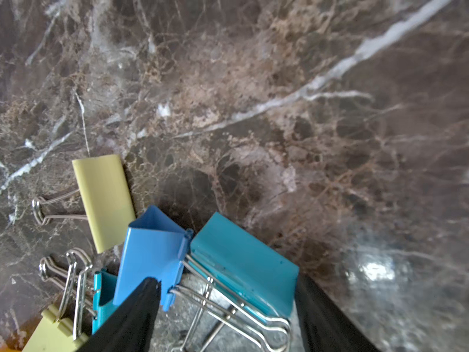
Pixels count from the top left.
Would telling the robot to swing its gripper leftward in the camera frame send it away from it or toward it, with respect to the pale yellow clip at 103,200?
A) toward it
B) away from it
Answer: A) toward it
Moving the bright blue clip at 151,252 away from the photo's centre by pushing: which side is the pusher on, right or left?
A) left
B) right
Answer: B) right
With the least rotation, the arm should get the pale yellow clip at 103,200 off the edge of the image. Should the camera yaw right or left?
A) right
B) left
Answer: A) right
